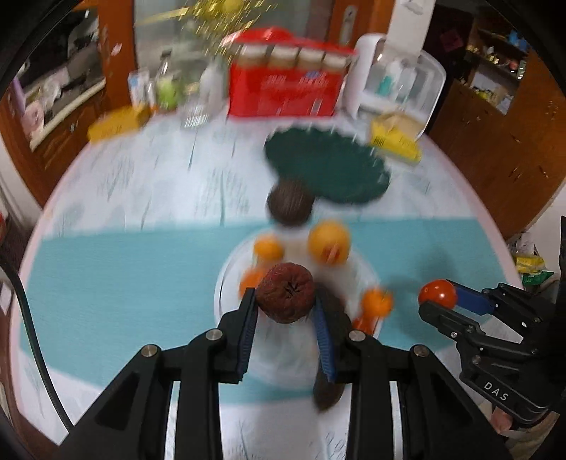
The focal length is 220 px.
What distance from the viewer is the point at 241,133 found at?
1.436ft

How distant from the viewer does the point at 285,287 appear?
10.8 cm

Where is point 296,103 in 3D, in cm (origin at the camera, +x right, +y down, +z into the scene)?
(3.8, -33.7, 46.2)

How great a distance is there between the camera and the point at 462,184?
470 mm

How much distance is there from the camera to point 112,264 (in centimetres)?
23.6

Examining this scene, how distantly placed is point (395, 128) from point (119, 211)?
23.12 inches

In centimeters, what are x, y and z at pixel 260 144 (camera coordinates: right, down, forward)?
(-4.3, -19.6, 41.7)

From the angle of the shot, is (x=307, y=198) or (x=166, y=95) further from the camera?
(x=166, y=95)

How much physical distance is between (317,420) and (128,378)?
0.205m

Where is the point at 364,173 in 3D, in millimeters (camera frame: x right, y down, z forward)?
(161, -129, 387)

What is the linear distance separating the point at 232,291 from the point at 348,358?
192mm

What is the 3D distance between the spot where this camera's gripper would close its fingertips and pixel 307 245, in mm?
137

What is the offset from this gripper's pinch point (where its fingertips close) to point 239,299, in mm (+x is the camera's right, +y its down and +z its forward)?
(-47, 31, 101)

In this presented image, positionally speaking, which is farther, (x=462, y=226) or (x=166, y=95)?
(x=166, y=95)

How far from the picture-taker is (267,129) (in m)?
0.460

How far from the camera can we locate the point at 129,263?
0.241 meters

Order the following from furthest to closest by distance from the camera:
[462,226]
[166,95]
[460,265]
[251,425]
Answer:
[166,95], [462,226], [460,265], [251,425]

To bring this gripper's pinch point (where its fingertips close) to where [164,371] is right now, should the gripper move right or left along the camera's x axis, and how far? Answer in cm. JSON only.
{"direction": "left", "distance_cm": 4.4}

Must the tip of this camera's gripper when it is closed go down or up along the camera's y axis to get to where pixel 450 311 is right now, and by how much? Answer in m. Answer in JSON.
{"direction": "down", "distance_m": 0.019}

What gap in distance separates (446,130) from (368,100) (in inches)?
74.45

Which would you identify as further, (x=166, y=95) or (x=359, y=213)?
(x=166, y=95)

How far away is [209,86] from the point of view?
43.6 cm

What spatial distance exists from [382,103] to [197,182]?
0.491 meters

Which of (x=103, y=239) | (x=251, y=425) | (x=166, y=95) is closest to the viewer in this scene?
(x=251, y=425)

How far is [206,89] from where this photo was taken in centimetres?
44.0

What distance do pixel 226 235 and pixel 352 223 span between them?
187mm

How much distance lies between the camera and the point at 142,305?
8.45 inches
